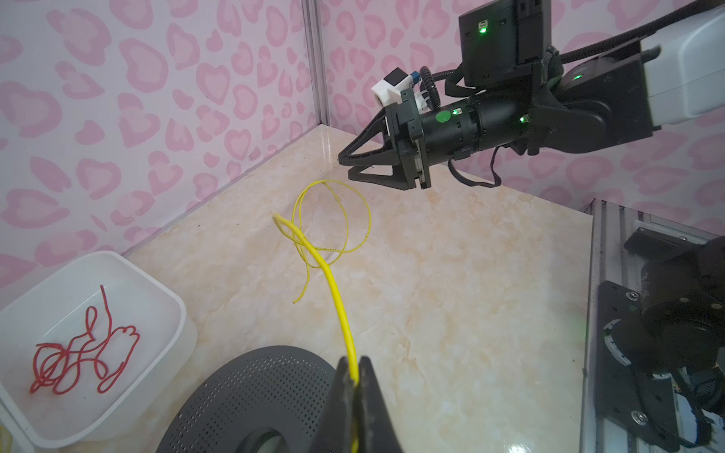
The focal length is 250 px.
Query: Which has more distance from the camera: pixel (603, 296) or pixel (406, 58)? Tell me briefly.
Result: Farther: pixel (406, 58)
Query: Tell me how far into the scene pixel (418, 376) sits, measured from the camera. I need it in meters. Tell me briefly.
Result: Looks like 0.333 metres.
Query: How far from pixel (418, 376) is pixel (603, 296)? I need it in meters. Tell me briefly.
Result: I get 0.313 metres.
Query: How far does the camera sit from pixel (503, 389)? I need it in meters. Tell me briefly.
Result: I'd estimate 0.321 metres.
